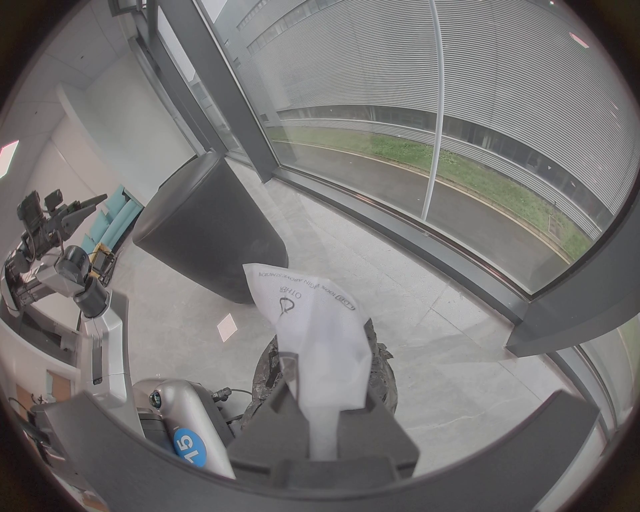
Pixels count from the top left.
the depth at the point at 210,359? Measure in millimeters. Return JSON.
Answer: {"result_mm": 551}
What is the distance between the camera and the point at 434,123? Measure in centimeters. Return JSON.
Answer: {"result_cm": 28}
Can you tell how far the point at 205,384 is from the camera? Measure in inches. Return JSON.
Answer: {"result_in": 20}
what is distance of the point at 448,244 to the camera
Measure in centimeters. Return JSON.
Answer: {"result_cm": 47}
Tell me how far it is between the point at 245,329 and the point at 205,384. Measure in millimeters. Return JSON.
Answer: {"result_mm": 292}
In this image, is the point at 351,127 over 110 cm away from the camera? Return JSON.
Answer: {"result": false}
